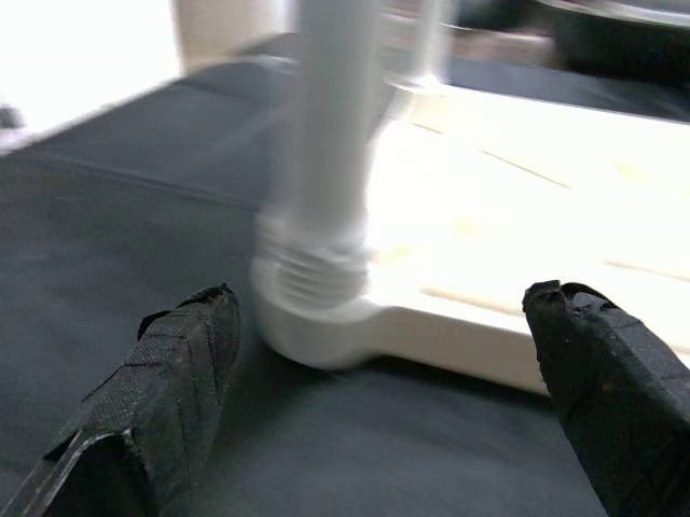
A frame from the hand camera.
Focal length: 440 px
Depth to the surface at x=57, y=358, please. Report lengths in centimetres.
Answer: I'd estimate 21.5 centimetres.
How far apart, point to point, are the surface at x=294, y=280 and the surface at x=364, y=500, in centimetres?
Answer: About 9.0 centimetres apart.
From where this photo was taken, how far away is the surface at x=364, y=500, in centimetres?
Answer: Depth: 16.9 centimetres.
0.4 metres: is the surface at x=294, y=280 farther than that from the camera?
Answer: no
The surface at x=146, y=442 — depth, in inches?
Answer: I'd estimate 2.4 inches.
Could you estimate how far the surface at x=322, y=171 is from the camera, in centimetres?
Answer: Roughly 14.7 centimetres from the viewpoint.
